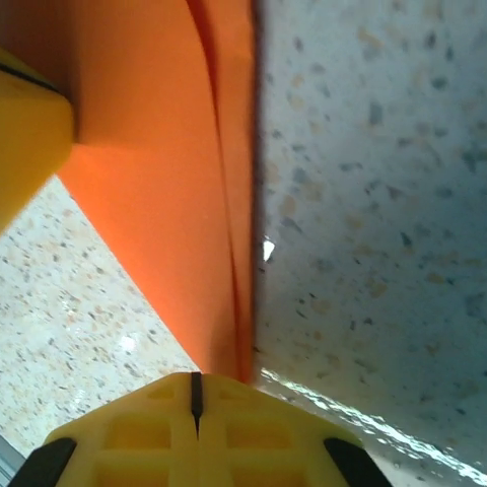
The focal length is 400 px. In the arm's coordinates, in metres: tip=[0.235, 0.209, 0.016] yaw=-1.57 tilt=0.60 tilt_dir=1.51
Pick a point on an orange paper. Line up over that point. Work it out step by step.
Orange paper: at (154, 73)
Going straight down, the gripper lands at: (220, 371)
Offset right in the image ≈ -0.015 m
Offset up in the image ≈ 0.069 m
Image right, in the arm's axes = (cos(yaw), sin(yaw)) = (cos(-1.57), sin(-1.57)) = (0.001, -1.000)
Image up, in the arm's axes = (-sin(yaw), cos(yaw)) = (1.000, 0.001)
Move = offset right × image right + offset up × image up = -0.015 × (0.001, -1.000) + 0.069 × (1.000, 0.001) = (0.069, 0.015) m
Target = tip + move = (0.235, 0.209) + (0.069, 0.015) = (0.304, 0.224) m
Length of the move = √(0.069² + 0.015²) = 0.071 m
Already lined up (within 0.02 m)? 0.071 ≥ 0.02, so no
